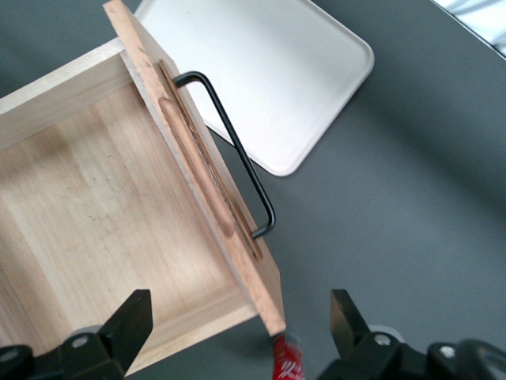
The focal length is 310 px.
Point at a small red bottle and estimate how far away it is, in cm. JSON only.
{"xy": [287, 365], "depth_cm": 49.5}
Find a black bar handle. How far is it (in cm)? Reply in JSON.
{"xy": [243, 158], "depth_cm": 28.3}
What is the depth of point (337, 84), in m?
0.527
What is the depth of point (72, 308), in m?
0.366
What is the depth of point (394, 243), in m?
0.551
